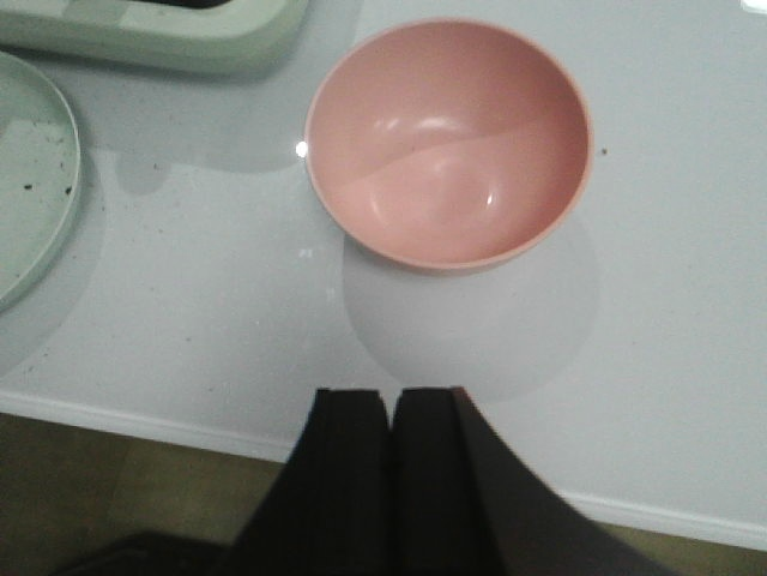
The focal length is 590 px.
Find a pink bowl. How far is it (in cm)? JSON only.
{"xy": [448, 131], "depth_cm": 33.5}
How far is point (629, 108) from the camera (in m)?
0.351
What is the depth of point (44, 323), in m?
0.315
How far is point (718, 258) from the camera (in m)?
0.316
